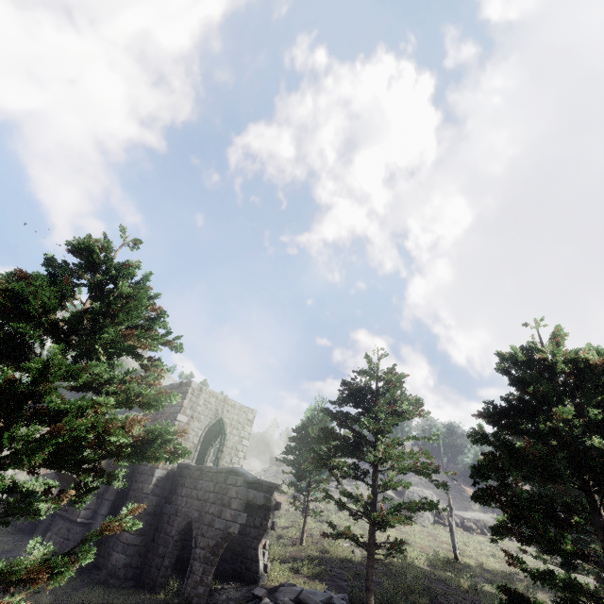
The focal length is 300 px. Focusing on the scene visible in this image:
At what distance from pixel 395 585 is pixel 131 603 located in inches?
482

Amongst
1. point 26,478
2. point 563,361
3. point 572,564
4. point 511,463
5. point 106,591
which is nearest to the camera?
point 572,564

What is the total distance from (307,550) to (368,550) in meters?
8.97

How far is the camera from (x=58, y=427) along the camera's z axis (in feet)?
13.7

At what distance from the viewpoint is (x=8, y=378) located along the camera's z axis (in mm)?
4559

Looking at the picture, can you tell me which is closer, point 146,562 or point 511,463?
point 511,463

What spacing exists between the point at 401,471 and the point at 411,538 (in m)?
20.0

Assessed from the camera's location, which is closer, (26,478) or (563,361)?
(563,361)

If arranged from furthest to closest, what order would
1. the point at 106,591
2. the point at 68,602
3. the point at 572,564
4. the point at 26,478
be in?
the point at 26,478, the point at 106,591, the point at 68,602, the point at 572,564

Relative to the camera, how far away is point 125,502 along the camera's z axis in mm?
16469

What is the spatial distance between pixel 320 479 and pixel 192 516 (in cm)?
1022

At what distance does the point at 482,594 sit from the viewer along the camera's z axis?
677 inches

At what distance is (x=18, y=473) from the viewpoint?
13.8 metres

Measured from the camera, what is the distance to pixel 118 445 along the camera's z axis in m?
5.86

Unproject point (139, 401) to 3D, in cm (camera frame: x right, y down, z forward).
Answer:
(-308, 188, 571)

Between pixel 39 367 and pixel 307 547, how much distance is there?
22.2 m

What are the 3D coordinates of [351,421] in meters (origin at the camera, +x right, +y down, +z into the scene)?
(2.61, 6.29, 15.91)

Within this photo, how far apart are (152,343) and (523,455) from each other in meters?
8.15

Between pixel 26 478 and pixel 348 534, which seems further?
pixel 26 478

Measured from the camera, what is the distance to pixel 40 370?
4184 millimetres

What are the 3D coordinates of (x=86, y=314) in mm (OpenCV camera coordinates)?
(-4630, 274, 6484)

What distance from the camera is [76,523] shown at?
1518cm

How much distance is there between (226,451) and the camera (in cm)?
1997
